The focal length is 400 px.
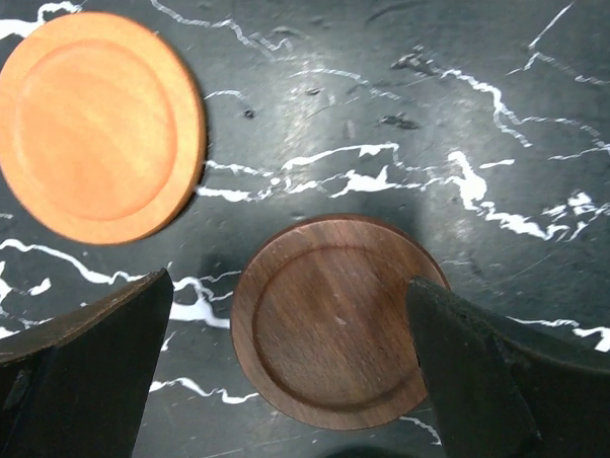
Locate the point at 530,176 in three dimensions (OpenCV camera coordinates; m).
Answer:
(0.084, -0.019, 0.150)

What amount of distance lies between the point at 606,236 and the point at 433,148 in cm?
7.3

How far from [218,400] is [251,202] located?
9.0 centimetres

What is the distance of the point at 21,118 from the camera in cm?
15.6

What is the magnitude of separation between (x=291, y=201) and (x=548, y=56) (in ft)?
0.348

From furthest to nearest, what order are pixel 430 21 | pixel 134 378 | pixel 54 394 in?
pixel 430 21
pixel 134 378
pixel 54 394

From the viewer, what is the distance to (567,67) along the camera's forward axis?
0.471ft

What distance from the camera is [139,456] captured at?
0.596 feet

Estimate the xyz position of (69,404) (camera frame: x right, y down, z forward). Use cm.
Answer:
(-5.0, 3.7, 8.1)

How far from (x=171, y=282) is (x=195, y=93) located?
0.073 m

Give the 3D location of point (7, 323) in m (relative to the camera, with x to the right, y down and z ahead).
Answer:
(-0.138, 0.044, 0.177)

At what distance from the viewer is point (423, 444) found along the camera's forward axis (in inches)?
6.64

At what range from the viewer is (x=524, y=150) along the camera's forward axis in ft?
0.487

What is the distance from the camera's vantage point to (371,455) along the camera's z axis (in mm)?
171

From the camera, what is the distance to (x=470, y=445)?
0.095m

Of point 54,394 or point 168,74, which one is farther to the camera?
point 168,74

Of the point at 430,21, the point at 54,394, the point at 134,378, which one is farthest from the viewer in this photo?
the point at 430,21

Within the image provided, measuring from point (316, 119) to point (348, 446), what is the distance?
139mm

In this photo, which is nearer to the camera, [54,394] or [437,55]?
[54,394]

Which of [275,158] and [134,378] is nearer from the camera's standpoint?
[134,378]

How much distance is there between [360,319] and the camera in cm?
15.8

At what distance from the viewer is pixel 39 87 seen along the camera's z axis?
0.504ft

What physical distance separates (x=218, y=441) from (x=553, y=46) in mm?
208
